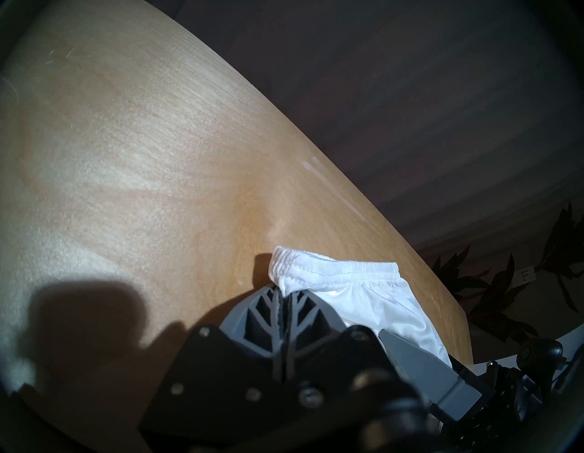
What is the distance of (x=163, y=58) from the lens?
0.434ft

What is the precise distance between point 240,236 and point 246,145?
7.4 cm

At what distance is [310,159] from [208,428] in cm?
21.6

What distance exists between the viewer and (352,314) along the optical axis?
14.5 cm

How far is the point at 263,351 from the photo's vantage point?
7.3cm

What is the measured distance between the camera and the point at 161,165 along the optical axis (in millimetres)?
107

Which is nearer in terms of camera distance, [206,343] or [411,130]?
[206,343]

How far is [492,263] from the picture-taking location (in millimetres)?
956

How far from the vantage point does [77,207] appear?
74mm

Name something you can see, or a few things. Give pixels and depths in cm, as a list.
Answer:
- waistband [335,268]: 14.0 cm

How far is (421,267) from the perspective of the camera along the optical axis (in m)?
0.368

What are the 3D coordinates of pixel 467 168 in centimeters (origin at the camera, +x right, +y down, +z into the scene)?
(70.3, -22.2, 77.8)

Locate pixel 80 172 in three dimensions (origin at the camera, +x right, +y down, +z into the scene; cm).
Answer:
(-8.7, -2.2, 7.8)

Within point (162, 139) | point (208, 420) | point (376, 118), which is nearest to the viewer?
point (208, 420)

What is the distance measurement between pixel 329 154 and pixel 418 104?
357mm

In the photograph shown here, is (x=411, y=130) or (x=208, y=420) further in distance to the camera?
(x=411, y=130)

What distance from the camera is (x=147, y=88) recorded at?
0.380 feet

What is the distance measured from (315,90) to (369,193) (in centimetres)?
48.7
